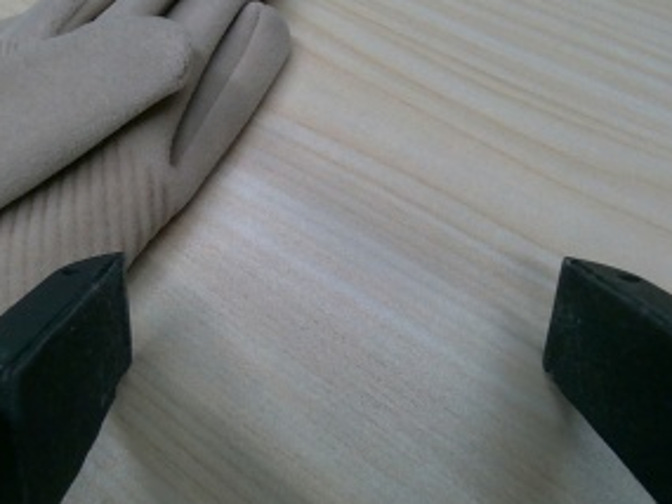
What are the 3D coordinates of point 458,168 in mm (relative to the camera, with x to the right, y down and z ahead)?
(30, -21, 129)

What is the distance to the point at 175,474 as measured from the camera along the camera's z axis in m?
0.092

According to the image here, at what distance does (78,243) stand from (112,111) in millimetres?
31

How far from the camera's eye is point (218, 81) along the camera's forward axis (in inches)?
4.88

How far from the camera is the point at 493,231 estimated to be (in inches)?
4.79

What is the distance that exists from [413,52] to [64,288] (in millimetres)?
115

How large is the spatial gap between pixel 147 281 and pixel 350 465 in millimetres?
56

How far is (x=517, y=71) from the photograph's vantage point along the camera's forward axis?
14.6 cm

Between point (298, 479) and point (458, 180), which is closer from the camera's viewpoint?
point (298, 479)

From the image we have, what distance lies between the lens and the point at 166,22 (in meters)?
0.116

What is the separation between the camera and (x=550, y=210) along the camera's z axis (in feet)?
0.412

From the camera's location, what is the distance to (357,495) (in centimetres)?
9.4

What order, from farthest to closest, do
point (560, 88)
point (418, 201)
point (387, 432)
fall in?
1. point (560, 88)
2. point (418, 201)
3. point (387, 432)

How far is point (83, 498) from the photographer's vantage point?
0.089m

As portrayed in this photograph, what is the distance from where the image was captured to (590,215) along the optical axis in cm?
12.6

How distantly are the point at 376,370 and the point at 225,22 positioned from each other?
95 millimetres

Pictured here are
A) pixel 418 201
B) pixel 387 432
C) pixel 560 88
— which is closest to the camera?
pixel 387 432

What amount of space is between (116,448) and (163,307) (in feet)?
0.095

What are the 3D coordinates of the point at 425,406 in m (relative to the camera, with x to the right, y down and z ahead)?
(0.017, 0.030, 0.102)

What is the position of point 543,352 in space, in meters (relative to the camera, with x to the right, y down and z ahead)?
(0.041, 0.020, 0.107)

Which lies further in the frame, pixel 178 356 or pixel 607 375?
pixel 178 356

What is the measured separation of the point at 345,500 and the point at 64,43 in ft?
0.382
